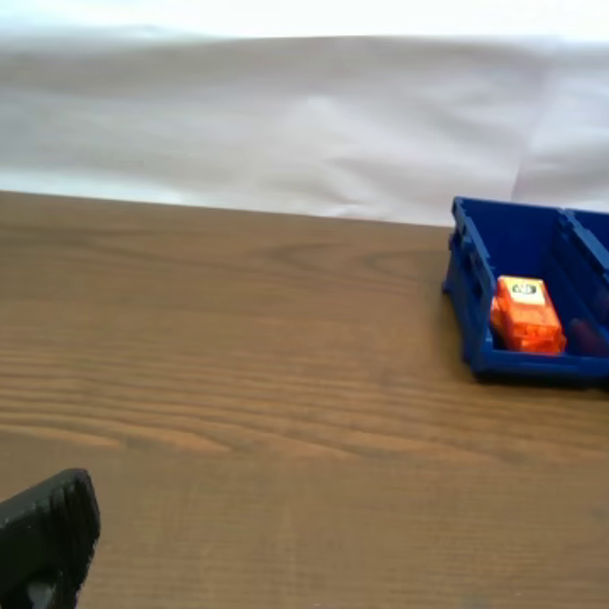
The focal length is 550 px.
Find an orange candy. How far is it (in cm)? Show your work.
Position in the image: (525, 320)
Opposite edges: (490, 311), (558, 318)
Size in pixels = √((558 − 490)² + (318 − 311)²) = 68 px
True size ≈ 4.7 cm
Distance = focal length × true size ÷ size in pixels = 550 × 4.7 ÷ 68 = 38.0 cm
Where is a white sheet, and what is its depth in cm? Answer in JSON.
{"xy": [325, 109], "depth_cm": 55.8}
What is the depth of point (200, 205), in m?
0.617
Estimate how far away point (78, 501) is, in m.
0.095
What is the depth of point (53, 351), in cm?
38.3
